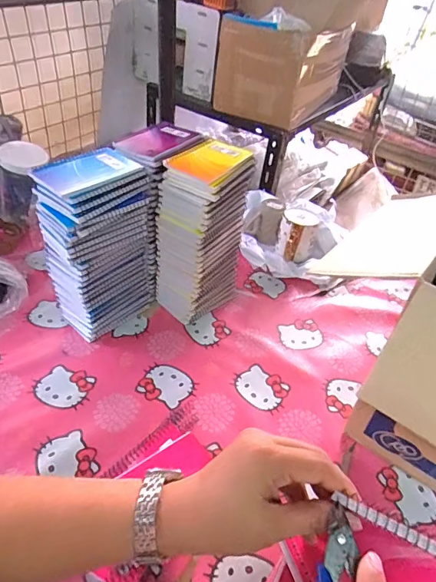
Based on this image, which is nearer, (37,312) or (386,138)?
(37,312)

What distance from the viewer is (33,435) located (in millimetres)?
599

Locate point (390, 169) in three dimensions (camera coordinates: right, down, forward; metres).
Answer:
(0.724, -0.511, 1.835)

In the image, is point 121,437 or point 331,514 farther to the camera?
point 121,437

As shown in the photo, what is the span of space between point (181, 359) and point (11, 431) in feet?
0.88

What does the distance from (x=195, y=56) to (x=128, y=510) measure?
44.53 inches

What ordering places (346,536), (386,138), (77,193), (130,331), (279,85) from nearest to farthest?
1. (346,536)
2. (77,193)
3. (130,331)
4. (279,85)
5. (386,138)

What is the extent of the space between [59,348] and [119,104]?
2.784ft

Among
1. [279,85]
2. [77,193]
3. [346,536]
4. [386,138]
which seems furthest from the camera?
[386,138]

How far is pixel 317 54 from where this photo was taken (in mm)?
1068

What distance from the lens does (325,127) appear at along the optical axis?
1783mm

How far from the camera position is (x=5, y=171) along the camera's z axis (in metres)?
0.88

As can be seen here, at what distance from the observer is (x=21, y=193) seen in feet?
3.09

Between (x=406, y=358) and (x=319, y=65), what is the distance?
905 millimetres

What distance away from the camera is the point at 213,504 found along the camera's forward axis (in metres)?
0.28

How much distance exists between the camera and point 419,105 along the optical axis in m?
1.69

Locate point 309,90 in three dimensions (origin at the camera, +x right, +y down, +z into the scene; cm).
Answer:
(22.4, -48.9, 106.7)

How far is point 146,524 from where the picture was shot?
0.29 metres

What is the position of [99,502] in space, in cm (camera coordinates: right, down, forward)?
(-8.1, 14.5, 29.9)

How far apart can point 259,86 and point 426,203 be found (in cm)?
56.6

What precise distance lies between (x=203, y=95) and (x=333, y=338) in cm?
76.5

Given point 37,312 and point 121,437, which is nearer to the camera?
point 121,437

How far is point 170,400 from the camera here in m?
0.66
